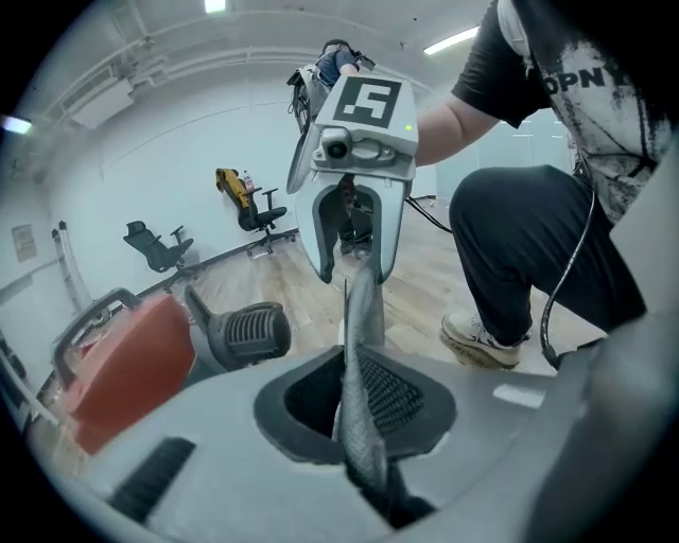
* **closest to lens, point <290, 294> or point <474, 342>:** point <474, 342>
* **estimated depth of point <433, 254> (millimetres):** 1041
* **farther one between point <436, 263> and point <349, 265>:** point <349, 265>
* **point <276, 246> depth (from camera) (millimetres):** 2032
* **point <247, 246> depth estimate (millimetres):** 2253
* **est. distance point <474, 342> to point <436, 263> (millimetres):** 613
